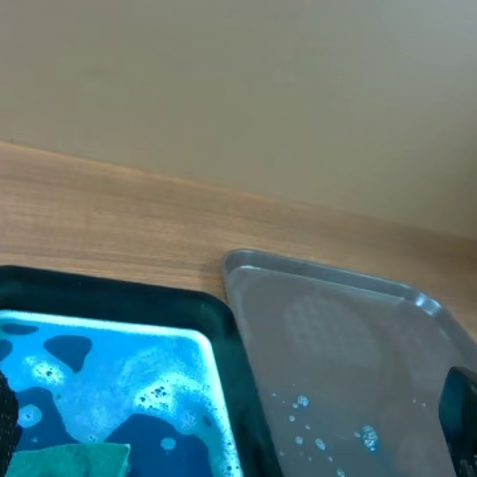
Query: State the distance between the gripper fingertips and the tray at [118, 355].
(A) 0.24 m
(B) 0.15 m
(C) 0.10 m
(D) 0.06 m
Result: A
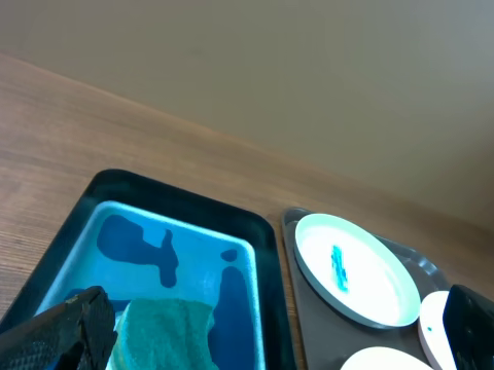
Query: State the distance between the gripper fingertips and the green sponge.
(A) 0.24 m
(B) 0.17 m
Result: B
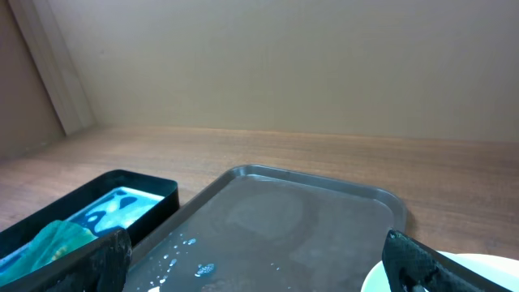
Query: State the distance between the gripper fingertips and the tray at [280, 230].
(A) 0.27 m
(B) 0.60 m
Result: A
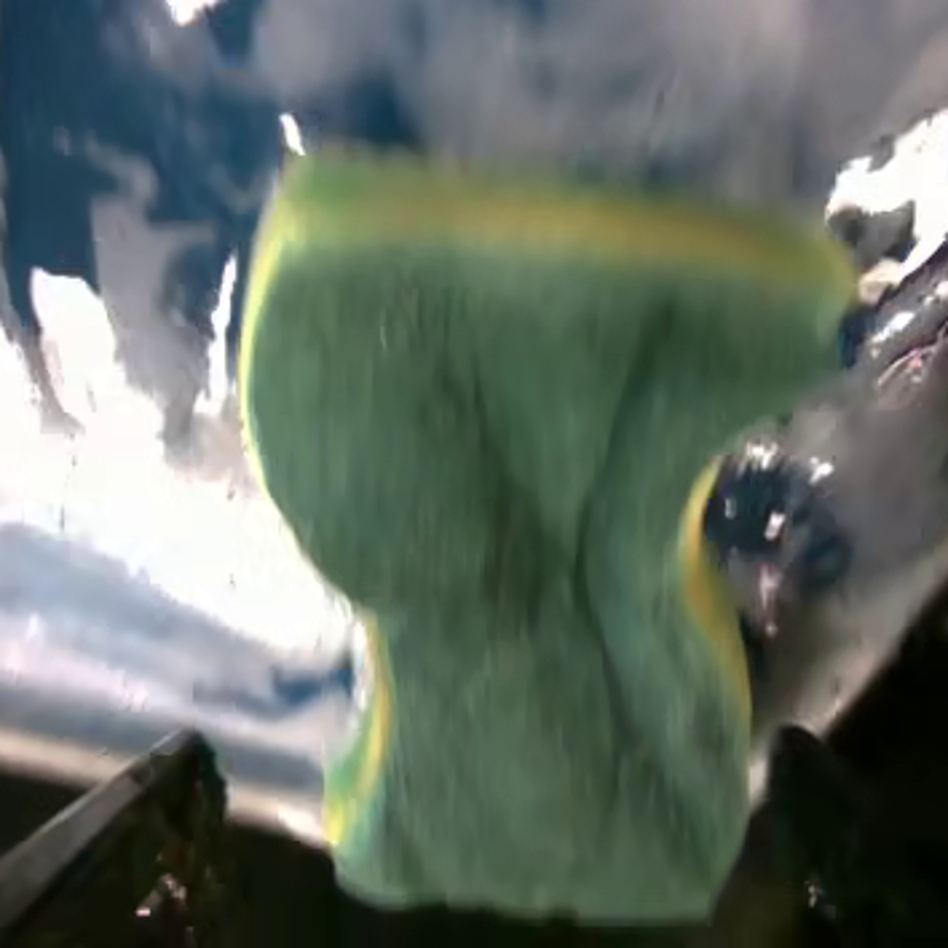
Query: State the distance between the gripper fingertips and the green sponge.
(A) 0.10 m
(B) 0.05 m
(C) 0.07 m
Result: B
